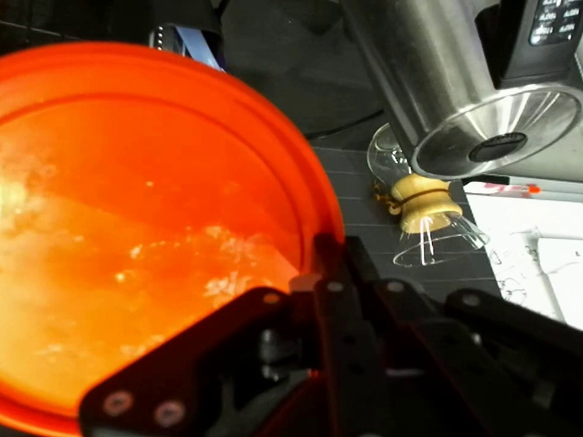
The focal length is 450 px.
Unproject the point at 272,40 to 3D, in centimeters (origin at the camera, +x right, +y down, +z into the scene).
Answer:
(-2.3, -20.6, 51.4)

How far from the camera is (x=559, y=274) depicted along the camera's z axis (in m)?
1.052

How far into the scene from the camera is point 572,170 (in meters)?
1.210

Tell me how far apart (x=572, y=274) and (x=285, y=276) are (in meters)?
1.112

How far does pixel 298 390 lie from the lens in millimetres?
91

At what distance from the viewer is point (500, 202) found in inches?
41.96

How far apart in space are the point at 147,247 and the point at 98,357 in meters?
0.047

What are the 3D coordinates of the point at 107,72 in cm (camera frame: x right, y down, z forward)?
(-5.7, -4.5, 13.4)

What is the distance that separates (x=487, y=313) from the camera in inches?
4.62

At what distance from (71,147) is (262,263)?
0.256 feet

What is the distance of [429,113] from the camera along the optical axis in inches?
12.15

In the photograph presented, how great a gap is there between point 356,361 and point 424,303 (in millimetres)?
40

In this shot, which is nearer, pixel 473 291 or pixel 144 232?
pixel 473 291

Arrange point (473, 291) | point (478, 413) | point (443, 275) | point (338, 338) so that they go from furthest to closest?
point (443, 275) > point (473, 291) > point (338, 338) > point (478, 413)

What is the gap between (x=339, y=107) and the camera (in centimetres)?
64.8

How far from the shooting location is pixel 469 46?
0.289 metres

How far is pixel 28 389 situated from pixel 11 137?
0.093 meters

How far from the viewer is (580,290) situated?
41.72 inches

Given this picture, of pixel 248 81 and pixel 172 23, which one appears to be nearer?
pixel 172 23

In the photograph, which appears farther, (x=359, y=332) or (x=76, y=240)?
(x=76, y=240)

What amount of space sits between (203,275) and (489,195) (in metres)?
1.016

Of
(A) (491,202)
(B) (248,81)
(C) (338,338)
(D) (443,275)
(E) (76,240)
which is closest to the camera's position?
(C) (338,338)

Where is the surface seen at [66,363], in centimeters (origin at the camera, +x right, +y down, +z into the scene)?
(-8.4, 5.4, 16.0)
